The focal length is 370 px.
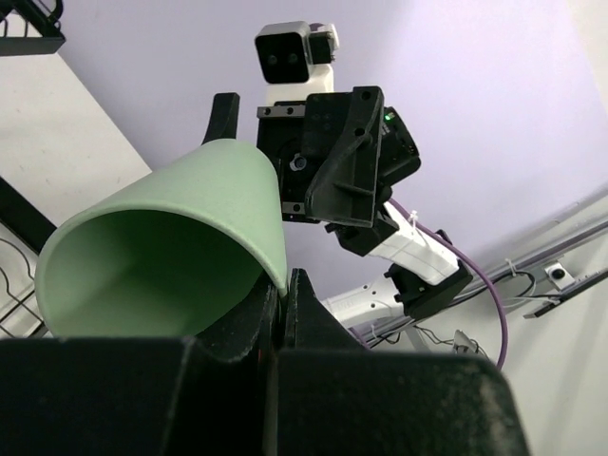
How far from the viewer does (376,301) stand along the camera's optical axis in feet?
1.913

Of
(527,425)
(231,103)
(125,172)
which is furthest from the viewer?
(527,425)

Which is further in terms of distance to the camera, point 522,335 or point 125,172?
point 522,335

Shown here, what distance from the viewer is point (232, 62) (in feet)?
2.550

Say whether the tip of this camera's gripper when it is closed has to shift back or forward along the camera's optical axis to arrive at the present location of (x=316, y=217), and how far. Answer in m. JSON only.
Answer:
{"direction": "forward", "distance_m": 0.063}

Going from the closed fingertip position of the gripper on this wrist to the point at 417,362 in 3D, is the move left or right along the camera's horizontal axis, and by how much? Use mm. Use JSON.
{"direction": "right", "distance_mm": 16}

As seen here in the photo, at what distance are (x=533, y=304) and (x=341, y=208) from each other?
0.769 metres

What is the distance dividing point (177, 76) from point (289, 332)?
0.839 m

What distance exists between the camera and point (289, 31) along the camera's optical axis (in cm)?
27.9

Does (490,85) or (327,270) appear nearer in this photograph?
(490,85)

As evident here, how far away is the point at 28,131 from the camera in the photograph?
1.895 ft

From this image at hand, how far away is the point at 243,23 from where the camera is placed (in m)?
0.750

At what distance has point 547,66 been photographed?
0.752 m

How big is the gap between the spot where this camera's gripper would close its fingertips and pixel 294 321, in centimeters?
6.0

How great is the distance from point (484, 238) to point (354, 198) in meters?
0.740

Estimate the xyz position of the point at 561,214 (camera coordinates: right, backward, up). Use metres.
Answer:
(0.604, -0.857, 0.038)

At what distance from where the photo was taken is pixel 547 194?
84.2 cm

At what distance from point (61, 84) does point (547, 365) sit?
139.0cm

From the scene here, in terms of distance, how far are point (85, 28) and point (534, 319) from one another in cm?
130.2

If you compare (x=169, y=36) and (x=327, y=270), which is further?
(x=327, y=270)

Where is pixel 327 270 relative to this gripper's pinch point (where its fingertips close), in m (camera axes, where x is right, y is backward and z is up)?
(0.067, -0.778, -0.081)

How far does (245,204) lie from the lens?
0.132m

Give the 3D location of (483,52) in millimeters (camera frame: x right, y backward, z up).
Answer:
(368, -750, 362)

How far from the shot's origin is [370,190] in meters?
0.265

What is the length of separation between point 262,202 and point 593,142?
933 mm

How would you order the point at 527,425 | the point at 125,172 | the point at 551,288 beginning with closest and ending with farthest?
the point at 125,172, the point at 551,288, the point at 527,425

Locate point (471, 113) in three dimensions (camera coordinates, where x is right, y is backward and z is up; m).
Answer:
(0.363, -0.792, 0.251)
